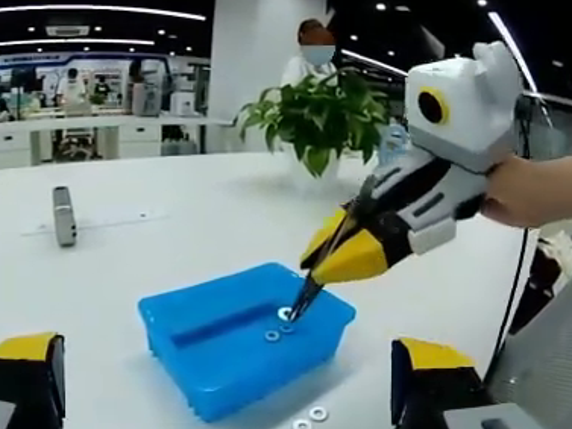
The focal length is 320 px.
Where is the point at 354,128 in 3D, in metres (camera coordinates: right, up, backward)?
(0.165, 0.199, -0.725)

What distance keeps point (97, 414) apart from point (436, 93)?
0.329 metres

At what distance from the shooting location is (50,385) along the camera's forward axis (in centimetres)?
6.1

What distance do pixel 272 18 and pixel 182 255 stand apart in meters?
2.994

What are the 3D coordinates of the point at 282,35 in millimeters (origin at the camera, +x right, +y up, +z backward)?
(25, 1765, -2829)

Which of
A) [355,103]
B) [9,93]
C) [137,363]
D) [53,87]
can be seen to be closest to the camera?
[137,363]

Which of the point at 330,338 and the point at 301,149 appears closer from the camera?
the point at 330,338

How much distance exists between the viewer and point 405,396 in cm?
8.0

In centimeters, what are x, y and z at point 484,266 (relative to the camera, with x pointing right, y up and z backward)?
(37.9, -10.4, -51.6)

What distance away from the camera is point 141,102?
285.8cm

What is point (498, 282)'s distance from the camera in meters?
0.456

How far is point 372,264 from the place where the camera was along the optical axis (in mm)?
192

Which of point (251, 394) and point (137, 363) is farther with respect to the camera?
point (137, 363)

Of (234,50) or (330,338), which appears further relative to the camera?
(234,50)

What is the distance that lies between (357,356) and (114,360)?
9.16 inches

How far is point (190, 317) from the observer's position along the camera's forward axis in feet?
0.953

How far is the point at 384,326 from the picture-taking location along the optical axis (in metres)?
0.349

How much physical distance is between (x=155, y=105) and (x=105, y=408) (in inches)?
128.85

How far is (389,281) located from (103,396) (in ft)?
1.275

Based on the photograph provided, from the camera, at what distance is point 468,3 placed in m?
2.821

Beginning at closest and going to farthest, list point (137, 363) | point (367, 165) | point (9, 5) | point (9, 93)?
point (137, 363), point (367, 165), point (9, 5), point (9, 93)

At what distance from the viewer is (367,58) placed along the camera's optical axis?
4740 millimetres

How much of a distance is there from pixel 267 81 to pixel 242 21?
73.4 cm
